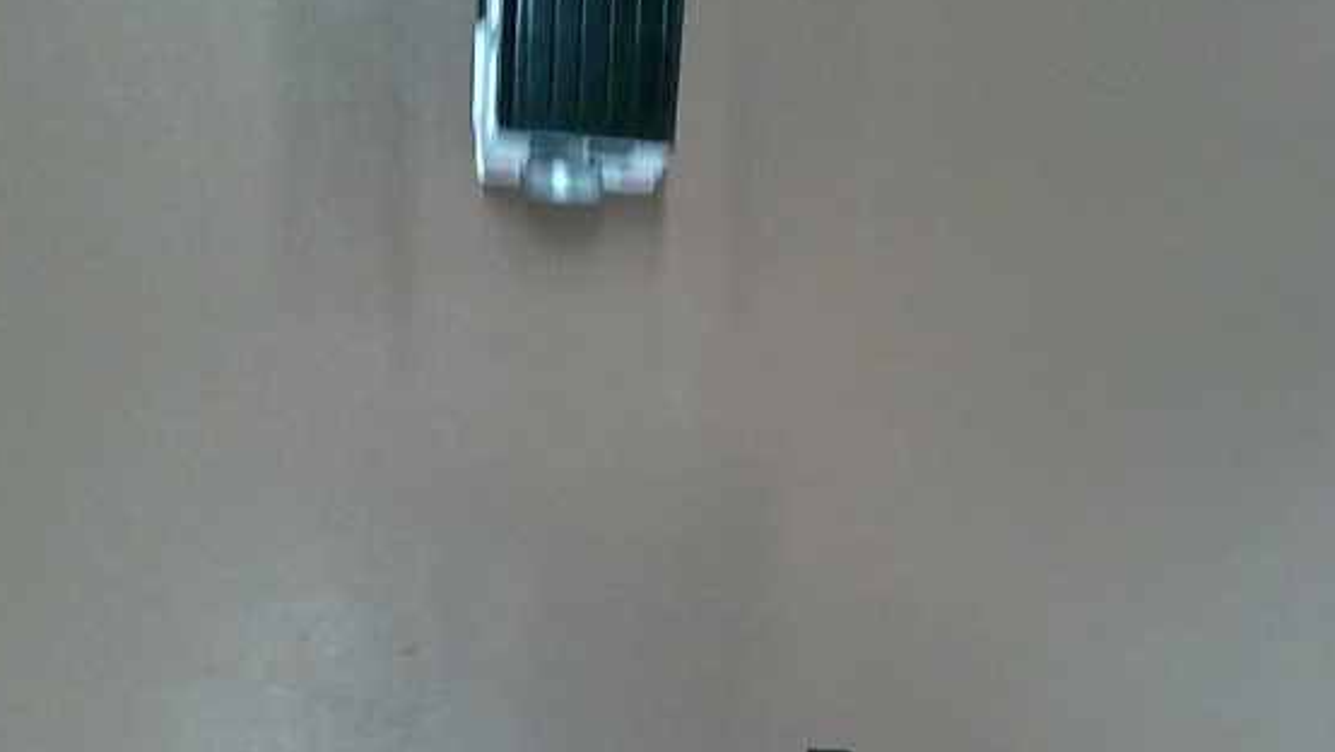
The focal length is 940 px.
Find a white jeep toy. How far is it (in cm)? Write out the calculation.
Pixel: (581, 49)
Opposite edges: (478, 18), (683, 18)
Size in pixels = 683 - 478 = 205 px
Real size ~ 5.0 cm
Depth = focal length * real size / size in pixels = 940 * 5.0 / 205 = 22.9 cm
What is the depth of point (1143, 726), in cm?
33.1
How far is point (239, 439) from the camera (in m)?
0.26
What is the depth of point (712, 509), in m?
0.29
